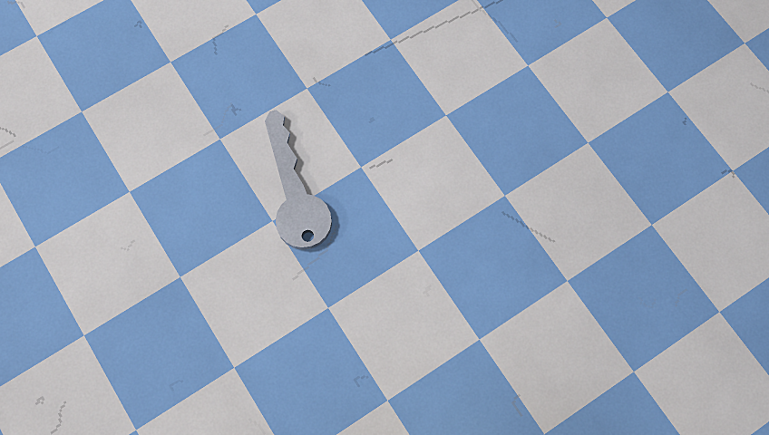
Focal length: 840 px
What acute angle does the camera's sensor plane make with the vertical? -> 73°.
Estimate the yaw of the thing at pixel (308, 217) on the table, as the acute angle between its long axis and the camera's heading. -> 26°.
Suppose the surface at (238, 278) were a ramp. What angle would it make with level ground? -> 0°.
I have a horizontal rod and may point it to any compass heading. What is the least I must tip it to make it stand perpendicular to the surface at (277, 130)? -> 90°.
